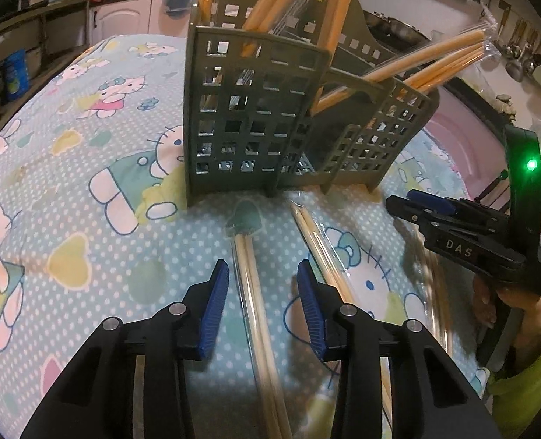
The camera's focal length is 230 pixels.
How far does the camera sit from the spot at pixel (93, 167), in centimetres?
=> 13.0 cm.
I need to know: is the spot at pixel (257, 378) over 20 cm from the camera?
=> No.
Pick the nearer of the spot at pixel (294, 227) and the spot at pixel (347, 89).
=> The spot at pixel (347, 89).
